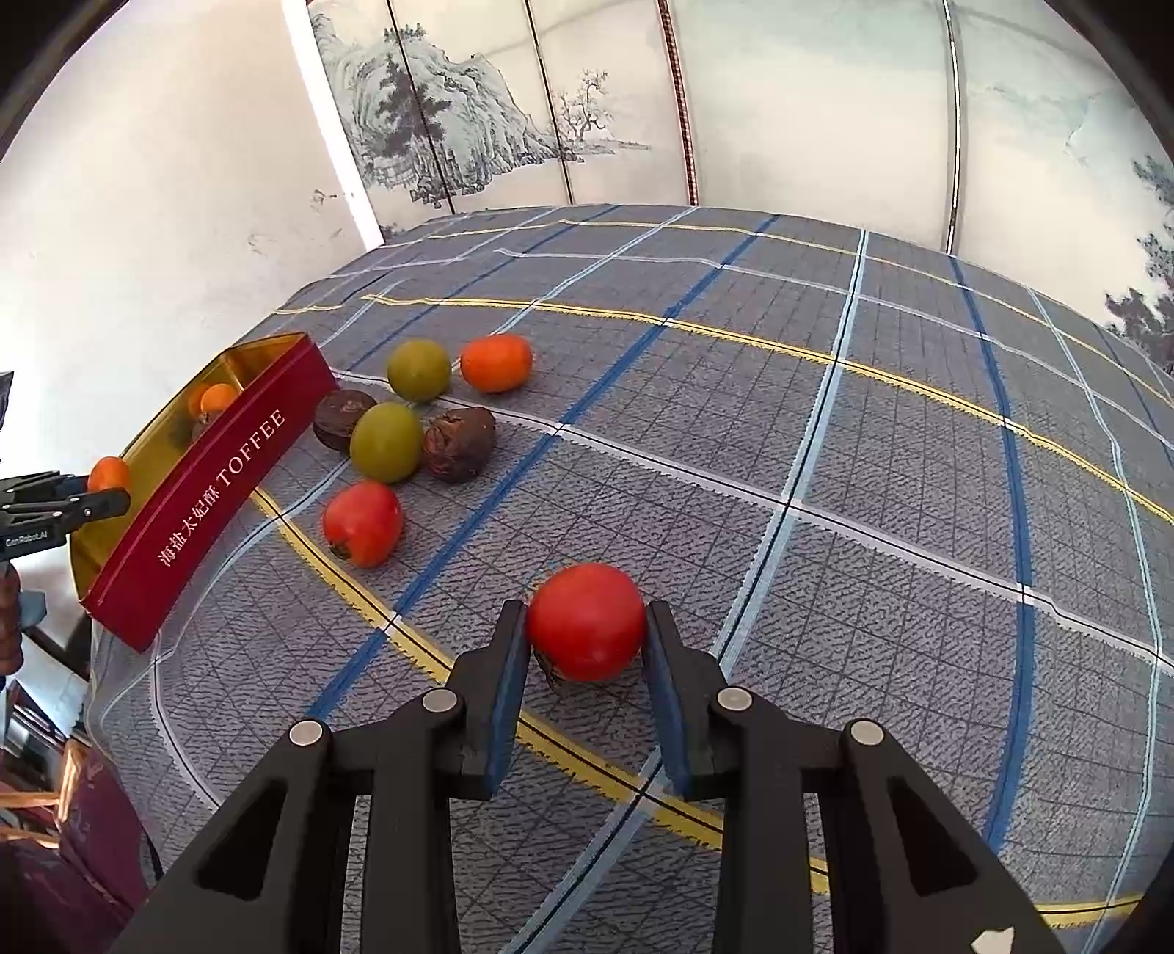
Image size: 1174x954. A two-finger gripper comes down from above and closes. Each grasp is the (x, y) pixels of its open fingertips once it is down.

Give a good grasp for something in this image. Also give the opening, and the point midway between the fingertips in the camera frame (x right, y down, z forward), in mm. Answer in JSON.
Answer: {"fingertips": [[324, 582], [425, 494]], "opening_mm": 57, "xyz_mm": [-85, 16, 169]}

